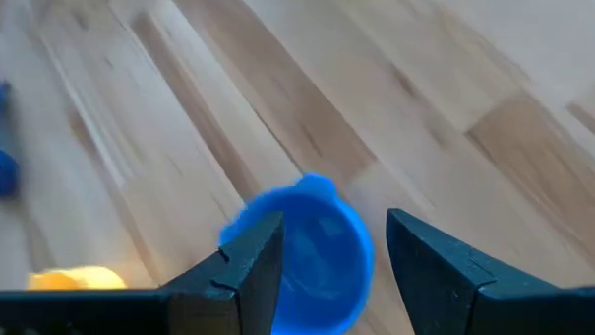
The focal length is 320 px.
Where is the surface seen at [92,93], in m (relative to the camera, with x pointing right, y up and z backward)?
(-0.184, 0.067, -0.291)

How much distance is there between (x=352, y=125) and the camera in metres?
0.20

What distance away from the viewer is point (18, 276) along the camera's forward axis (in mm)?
303

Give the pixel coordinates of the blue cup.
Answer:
[313, 255]

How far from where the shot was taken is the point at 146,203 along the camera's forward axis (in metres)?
0.26

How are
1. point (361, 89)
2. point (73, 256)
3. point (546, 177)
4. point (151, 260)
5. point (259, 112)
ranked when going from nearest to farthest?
point (546, 177), point (361, 89), point (259, 112), point (151, 260), point (73, 256)

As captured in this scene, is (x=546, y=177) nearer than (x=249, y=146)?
Yes

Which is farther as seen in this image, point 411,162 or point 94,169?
point 94,169

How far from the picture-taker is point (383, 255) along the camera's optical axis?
184 mm

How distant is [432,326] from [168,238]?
0.696 feet

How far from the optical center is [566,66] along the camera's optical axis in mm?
158

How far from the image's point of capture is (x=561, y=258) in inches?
5.98

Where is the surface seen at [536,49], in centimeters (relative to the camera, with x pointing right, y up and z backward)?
(12.8, 6.3, -16.4)

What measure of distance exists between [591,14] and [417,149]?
0.11m

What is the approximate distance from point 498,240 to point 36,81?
417mm

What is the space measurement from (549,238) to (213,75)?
234mm

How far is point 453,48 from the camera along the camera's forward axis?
18.0 centimetres

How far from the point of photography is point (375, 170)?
0.624 ft
